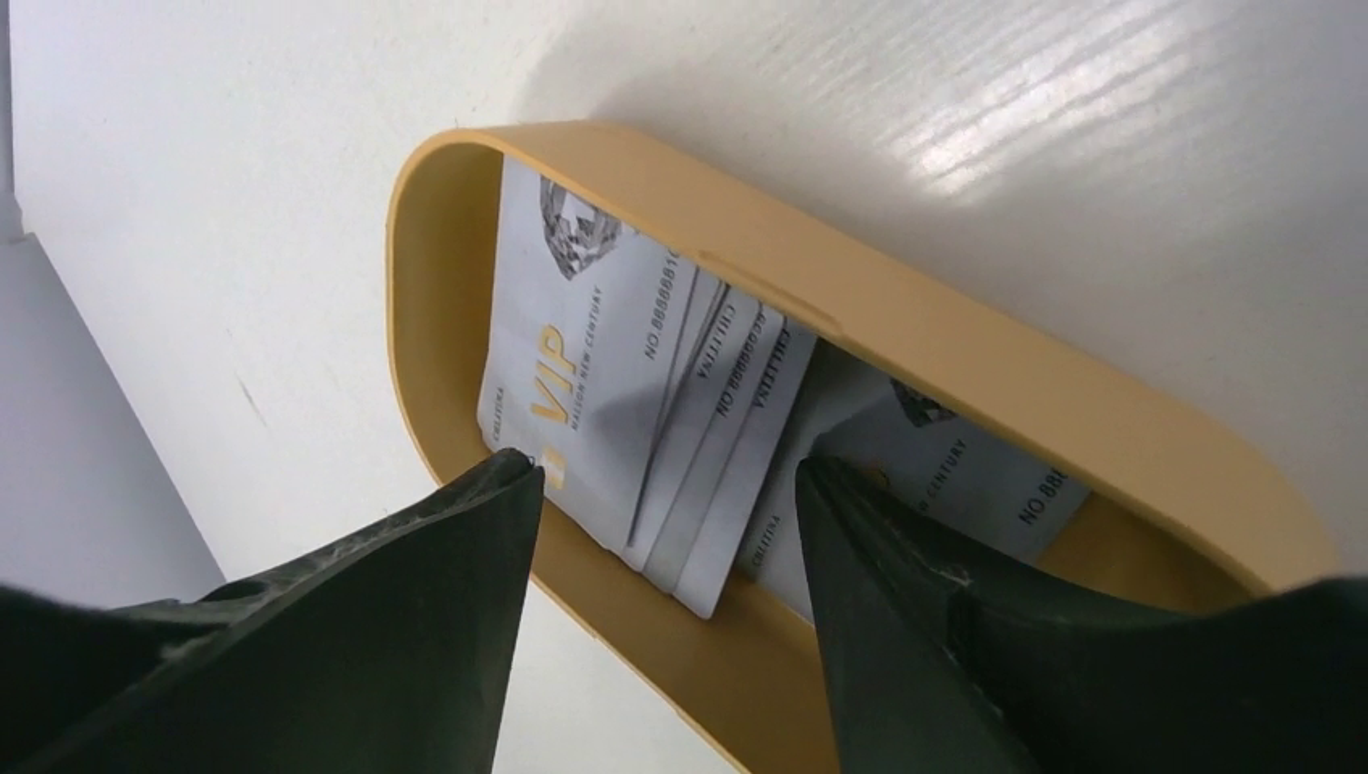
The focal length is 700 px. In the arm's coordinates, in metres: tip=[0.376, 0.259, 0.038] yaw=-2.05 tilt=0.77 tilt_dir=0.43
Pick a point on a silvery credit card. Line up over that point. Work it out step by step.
Silvery credit card: at (591, 282)
Where the gripper would land: (674, 464)
Offset right in the picture ≈ -0.018 m
Offset up in the picture ≈ 0.038 m
Picture right, in the arm's axes = (cos(yaw), sin(yaw)) = (cos(-2.05), sin(-2.05)) = (-0.461, -0.887)
Picture up, in the arm's axes = (-sin(yaw), cos(yaw)) = (0.887, -0.461)
Move = offset right × picture right + offset up × picture up = -0.018 × (-0.461, -0.887) + 0.038 × (0.887, -0.461) = (0.042, -0.002) m
New position = tip + move = (0.376, 0.259) + (0.042, -0.002) = (0.418, 0.257) m
Distance to move = √(0.042² + (-0.002)²) = 0.042 m
Lined up to begin with (within 0.02 m)? 0.042 ≥ 0.02, so no
